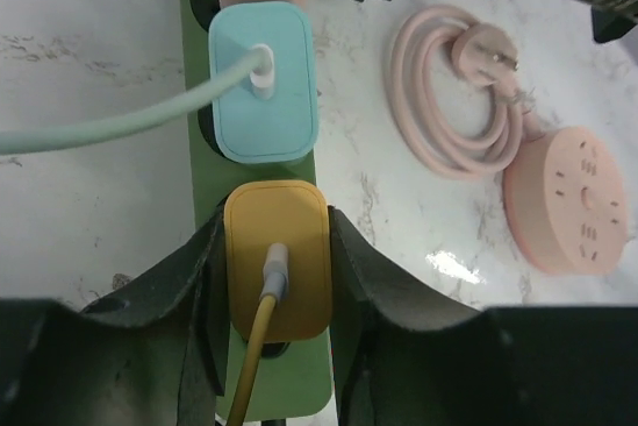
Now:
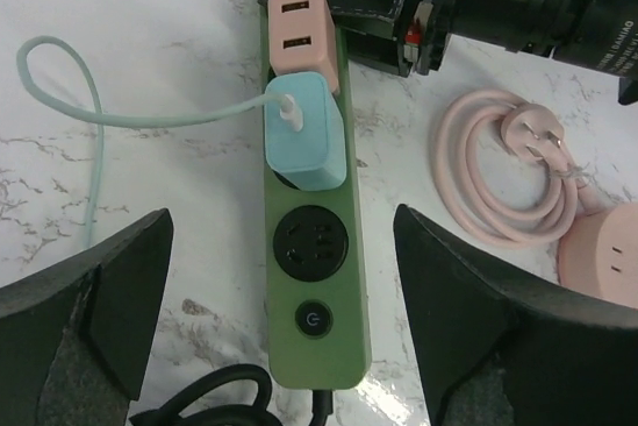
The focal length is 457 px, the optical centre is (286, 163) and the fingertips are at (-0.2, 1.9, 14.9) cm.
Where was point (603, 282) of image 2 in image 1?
[550, 206]
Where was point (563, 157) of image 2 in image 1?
[511, 82]
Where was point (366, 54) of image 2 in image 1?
out of view
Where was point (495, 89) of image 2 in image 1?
[448, 6]
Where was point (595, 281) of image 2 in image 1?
[543, 205]
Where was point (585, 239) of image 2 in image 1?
[531, 165]
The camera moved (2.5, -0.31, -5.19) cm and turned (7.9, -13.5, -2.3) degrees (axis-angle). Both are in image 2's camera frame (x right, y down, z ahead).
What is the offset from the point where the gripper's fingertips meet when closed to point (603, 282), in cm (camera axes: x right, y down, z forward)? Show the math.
Same point in image 1: (550, 206)
Lens distortion: small
With the camera's turn undone = (550, 206) rotated by (-7.9, 13.5, 2.3) degrees = (727, 302)
Shift in x = 727 - 603 = 124 px
Pixels from centre = 727 - 286 = 441 px
Depth = (focal length * move right - pixels from centre * move ahead) / shift = (457 * 2.5 - 441 * (-5.19)) / 124 = (1142.5 - (-2288.79)) / 124 = 3431.29 / 124 = 27.7 cm
Right of the camera ~ 19.5 cm
Down from the camera ~ 7.3 cm
Offset = (right, down, depth) - fingertips = (19.5, 7.3, 27.7) - (-0.2, 1.9, 14.9) = (19.7, 5.4, 12.8) cm
Between the fingers? no
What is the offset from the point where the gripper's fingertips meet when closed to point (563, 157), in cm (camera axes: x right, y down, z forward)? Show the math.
Same point in image 1: (511, 82)
Lens distortion: small
With the camera's turn undone = (511, 82) rotated by (-7.9, 13.5, 2.3) degrees = (663, 151)
Shift in x = 663 - 563 = 100 px
Pixels from centre = 663 - 286 = 377 px
Depth = (focal length * move right - pixels from centre * move ahead) / shift = (457 * 2.5 - 377 * (-5.19)) / 100 = (1142.5 - (-1956.63)) / 100 = 3099.13 / 100 = 31.0 cm
Right of the camera ~ 19.0 cm
Down from the camera ~ -0.4 cm
Offset = (right, down, depth) - fingertips = (19.0, -0.4, 31.0) - (-0.2, 1.9, 14.9) = (19.2, -2.3, 16.1) cm
Between the fingers? no
